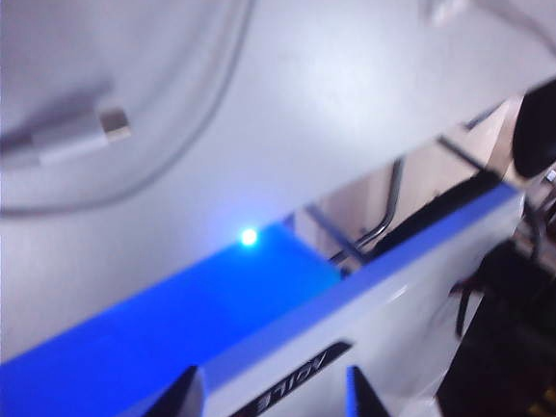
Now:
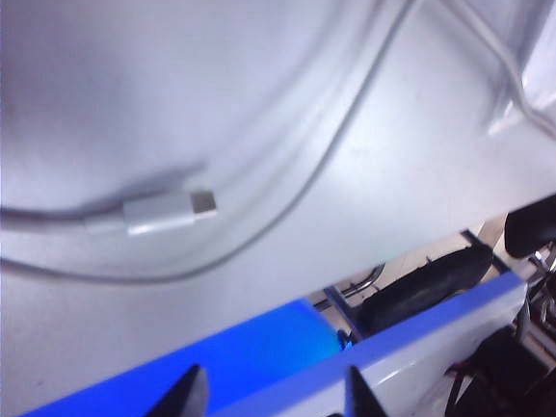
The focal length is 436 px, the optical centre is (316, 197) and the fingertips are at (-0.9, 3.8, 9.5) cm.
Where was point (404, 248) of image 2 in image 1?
[376, 160]
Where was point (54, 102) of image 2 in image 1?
out of view
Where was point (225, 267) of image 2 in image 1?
[155, 187]
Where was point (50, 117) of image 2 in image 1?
out of view
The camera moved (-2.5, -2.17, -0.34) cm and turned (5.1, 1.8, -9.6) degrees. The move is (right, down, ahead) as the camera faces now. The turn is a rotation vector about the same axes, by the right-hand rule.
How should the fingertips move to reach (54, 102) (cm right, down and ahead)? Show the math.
In image 1: out of view, so can't triangulate
Depth by eye: about 9.7 cm
Right of the camera = (x - centre x) * depth / focal length = (54 - 316) * 9.7 / 436 = -5.8 cm
Down from the camera = (y - centre y) * depth / focal length = (102 - 197) * 9.7 / 436 = -2.1 cm
From the fingertips = (right, down, depth) - fingertips = (-5.8, -2.1, 9.7) - (-0.9, 3.8, 9.5) = (-4.9, -5.9, 0.2) cm
If I closed now, would that point be between the fingertips? no
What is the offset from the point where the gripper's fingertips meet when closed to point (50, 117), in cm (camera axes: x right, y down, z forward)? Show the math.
In image 1: out of view, so can't triangulate
Depth by eye: about 9.9 cm
Right of the camera = (x - centre x) * depth / focal length = (50 - 316) * 9.9 / 436 = -6.0 cm
Down from the camera = (y - centre y) * depth / focal length = (117 - 197) * 9.9 / 436 = -1.8 cm
From the fingertips = (right, down, depth) - fingertips = (-6.0, -1.8, 9.9) - (-0.9, 3.8, 9.5) = (-5.1, -5.6, 0.4) cm
If I closed now, would that point be between the fingertips? no
